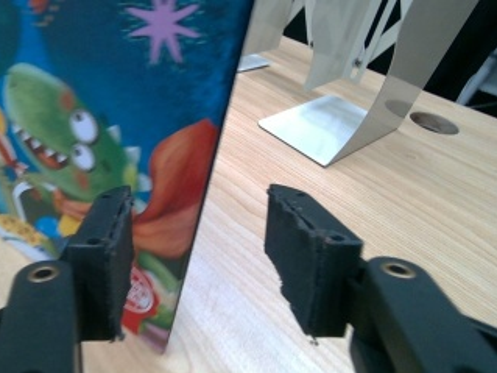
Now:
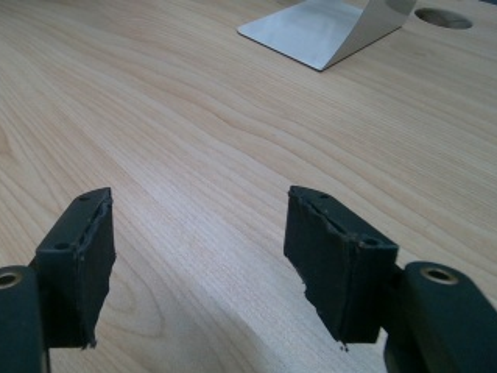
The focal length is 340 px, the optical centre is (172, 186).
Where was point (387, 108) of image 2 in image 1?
[376, 205]
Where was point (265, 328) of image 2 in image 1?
out of view
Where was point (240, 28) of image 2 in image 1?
[261, 122]
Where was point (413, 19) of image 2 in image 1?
[408, 122]
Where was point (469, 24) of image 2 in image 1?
[456, 130]
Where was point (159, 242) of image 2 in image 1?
[190, 304]
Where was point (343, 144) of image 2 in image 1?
hidden
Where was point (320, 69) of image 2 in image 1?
[324, 165]
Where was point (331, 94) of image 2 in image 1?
[331, 188]
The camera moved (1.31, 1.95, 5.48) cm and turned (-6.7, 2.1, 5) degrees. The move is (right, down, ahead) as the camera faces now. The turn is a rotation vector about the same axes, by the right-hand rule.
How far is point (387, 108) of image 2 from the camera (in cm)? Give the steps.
Match in image 1: (376, 205)
Lens distortion: small
Corrected for the turn = (376, 205) rotated by (6.7, -2.1, -5) degrees = (359, 148)
Parallax in y = 148 - 108 = 40 px
Pixels from centre = 148 - 186 = -38 px
Depth = (focal length · move down - pixels from centre · move ahead) / parallax = (340 · 1.95 - (-38) · 5.48) / 40 = (663 - (-208.24)) / 40 = 871.24 / 40 = 21.8 cm
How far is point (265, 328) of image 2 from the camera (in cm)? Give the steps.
Match in image 1: out of view, so can't triangulate
Depth ≈ 12.1 cm
